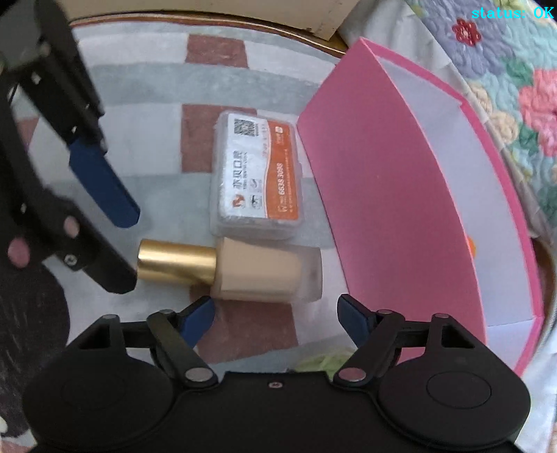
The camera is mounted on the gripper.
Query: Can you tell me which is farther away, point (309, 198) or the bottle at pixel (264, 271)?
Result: point (309, 198)
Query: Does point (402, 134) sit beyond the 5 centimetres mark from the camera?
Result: yes
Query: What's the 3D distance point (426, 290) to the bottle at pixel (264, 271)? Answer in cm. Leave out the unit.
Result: 9.4
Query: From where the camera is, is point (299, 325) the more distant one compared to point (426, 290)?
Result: yes
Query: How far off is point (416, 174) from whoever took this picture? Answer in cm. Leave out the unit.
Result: 12.3
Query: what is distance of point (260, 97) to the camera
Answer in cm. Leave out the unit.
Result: 22.0
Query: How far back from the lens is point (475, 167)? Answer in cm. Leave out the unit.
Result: 22.9
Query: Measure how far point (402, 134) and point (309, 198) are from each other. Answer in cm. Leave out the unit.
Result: 9.6
